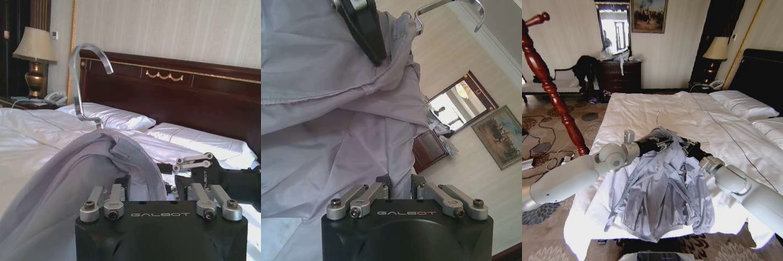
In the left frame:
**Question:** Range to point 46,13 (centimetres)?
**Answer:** I'd estimate 254.3 centimetres.

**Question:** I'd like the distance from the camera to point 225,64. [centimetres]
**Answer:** Approximately 163.6 centimetres.

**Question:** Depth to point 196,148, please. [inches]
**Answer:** Maybe 52.1 inches.

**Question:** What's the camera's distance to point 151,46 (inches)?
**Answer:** Its depth is about 76.2 inches.

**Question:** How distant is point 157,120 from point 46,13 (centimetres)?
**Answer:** Close to 184.5 centimetres.

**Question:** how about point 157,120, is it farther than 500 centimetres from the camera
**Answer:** No.

